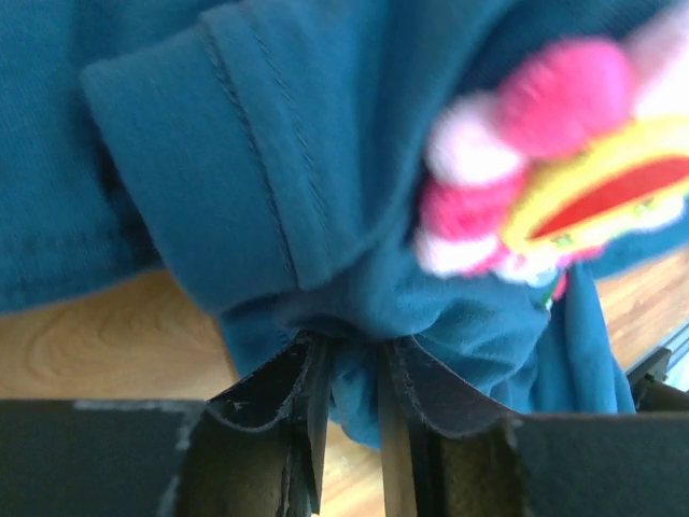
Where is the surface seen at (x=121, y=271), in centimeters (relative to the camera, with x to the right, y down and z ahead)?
(-5.0, 0.3, 10.5)

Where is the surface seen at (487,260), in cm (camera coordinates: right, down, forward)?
(3.5, 0.0, 11.1)

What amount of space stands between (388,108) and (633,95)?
1.75 inches

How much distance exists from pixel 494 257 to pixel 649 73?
49mm

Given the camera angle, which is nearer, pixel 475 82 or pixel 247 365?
pixel 475 82

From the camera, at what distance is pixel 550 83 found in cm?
8.1

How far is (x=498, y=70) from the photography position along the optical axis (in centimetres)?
8.9

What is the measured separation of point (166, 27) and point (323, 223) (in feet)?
0.171

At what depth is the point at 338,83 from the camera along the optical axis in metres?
0.091

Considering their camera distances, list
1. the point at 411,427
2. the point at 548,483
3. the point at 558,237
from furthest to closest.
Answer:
the point at 558,237, the point at 411,427, the point at 548,483

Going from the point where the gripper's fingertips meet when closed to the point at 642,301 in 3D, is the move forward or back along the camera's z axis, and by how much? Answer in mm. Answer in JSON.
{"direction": "forward", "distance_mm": 273}

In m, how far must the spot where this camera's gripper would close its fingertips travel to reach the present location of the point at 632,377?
0.448

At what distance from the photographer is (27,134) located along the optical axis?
0.089 metres

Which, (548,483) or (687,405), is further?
(687,405)

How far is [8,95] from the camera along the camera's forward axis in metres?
0.086

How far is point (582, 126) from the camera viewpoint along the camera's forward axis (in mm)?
83

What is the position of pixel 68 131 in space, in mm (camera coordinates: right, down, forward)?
(-54, -25, 92)

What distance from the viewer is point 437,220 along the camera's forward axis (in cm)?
10.0

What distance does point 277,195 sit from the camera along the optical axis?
3.59 inches

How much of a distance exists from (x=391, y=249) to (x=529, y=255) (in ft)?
0.120

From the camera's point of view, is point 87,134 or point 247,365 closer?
point 87,134

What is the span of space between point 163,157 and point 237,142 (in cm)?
1.4

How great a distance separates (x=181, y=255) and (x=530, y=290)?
0.346 ft

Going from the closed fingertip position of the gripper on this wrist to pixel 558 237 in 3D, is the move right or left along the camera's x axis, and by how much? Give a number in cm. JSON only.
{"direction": "right", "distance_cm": 4.5}

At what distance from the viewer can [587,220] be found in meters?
0.099

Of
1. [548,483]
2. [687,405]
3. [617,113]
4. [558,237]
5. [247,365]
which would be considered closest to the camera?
[548,483]

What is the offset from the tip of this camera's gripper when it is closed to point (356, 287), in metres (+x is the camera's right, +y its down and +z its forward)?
(-0.001, -0.012, -0.045)
